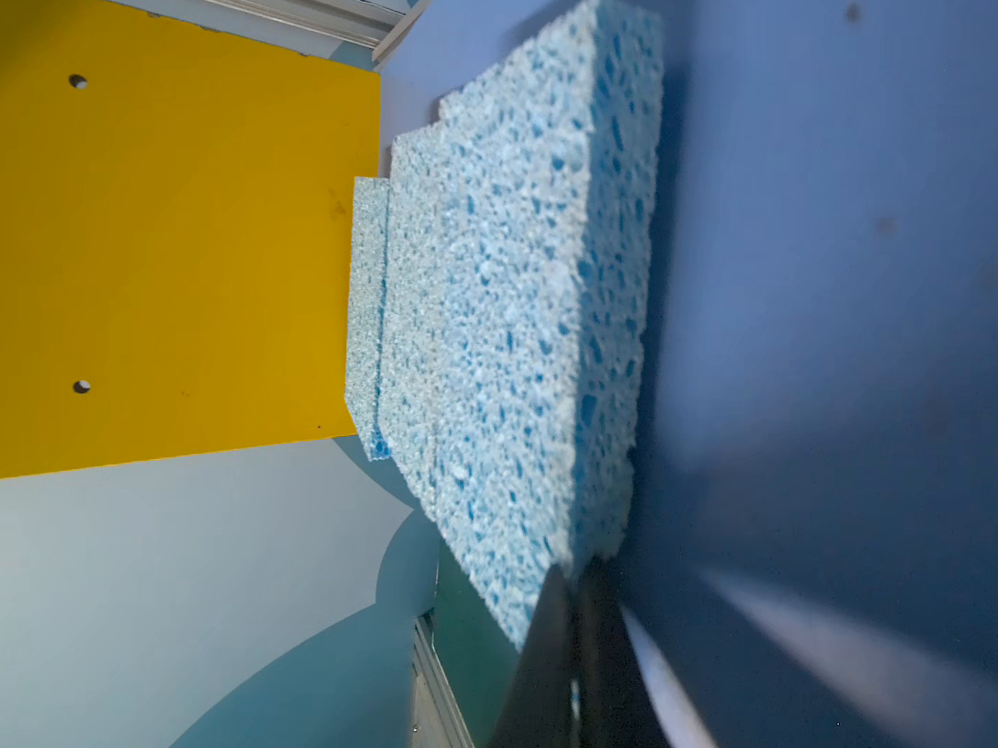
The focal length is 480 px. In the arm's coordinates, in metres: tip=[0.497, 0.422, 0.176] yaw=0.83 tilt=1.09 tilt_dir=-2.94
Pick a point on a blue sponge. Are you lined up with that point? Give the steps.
Blue sponge: pixel (526, 180)
Spot straight below the gripper: (611, 570)
Error right in the picture ≈ 0.004 m
Error up in the picture ≈ 0.074 m
Picture right, in the arm's axes = (cos(yaw), sin(yaw)) = (cos(0.83), sin(0.83)) = (0.675, 0.738)
Picture up, in the arm's axes = (-sin(yaw), cos(yaw)) = (-0.738, 0.675)
Move = error right × picture right + error up × picture up = 0.004 × (0.675, 0.738) + 0.074 × (-0.738, 0.675) = (-0.052, 0.053) m
Goal = tip + move = (0.497, 0.422) + (-0.052, 0.053) = (0.445, 0.475) m
Length of the move = √((-0.052)² + 0.053²) = 0.074 m
Lined up (within 0.02 m)? 0.074 ≥ 0.02, so no
